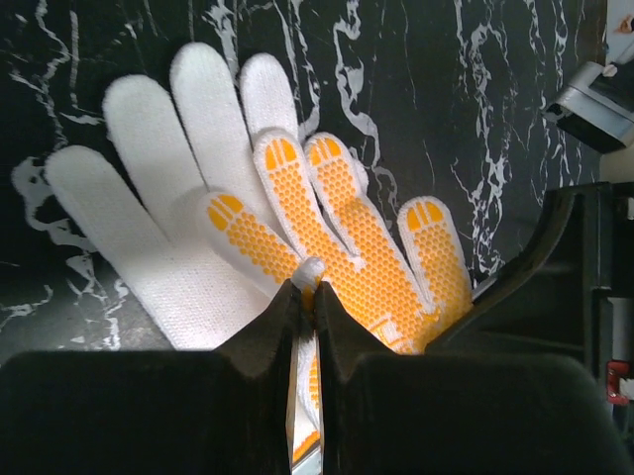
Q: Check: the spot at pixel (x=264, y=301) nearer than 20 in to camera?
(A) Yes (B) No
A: A
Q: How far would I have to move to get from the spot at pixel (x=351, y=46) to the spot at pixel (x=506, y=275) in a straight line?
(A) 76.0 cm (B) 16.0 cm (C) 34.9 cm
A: B
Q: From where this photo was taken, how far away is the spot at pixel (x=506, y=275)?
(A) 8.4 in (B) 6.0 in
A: A
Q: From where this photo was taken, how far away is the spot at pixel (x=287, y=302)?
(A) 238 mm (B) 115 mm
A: B
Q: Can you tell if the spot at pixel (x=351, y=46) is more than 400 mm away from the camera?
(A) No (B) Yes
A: A
